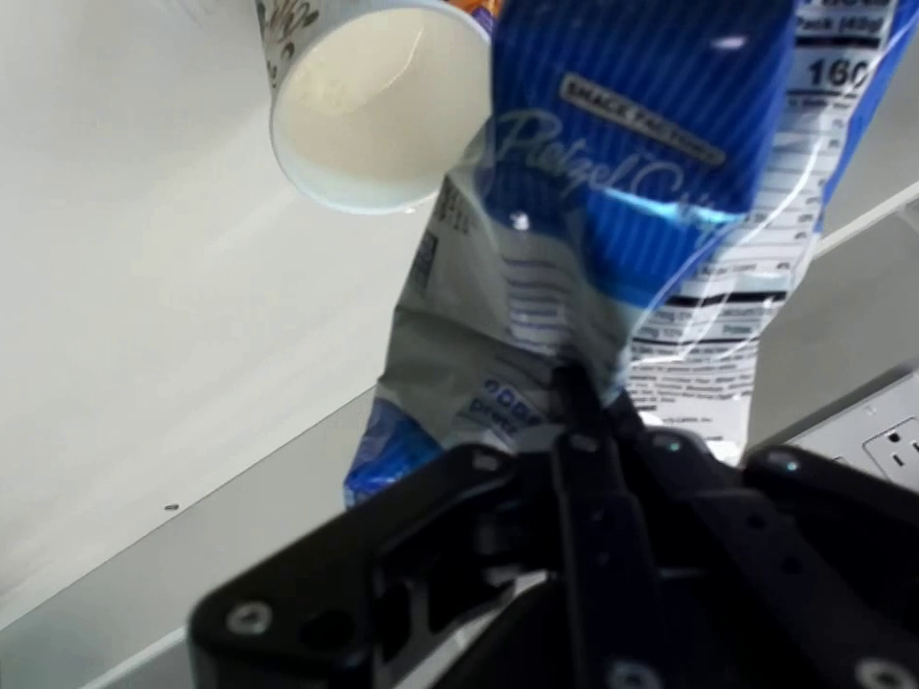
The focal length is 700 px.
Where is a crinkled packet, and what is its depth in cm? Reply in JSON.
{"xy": [613, 256], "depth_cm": 12.5}
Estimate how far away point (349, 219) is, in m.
0.44
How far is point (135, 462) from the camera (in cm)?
56.3
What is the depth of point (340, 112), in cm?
31.8
